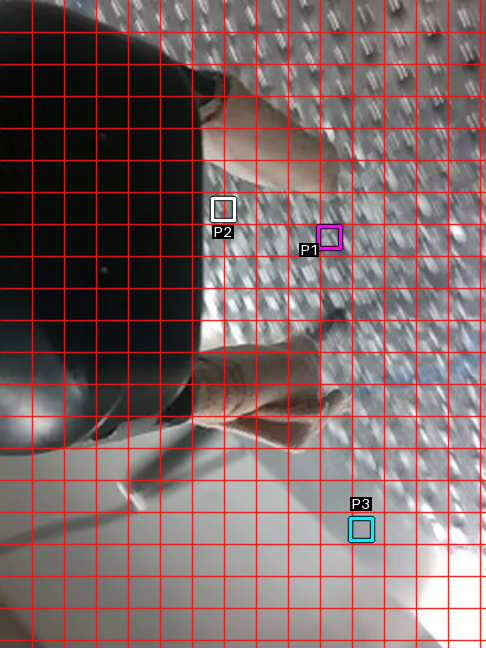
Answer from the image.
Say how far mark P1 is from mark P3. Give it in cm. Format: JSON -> {"answer_cm": 18}
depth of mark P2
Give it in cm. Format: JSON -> {"answer_cm": 35}
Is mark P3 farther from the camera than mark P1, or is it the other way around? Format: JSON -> {"answer": "mark P3"}
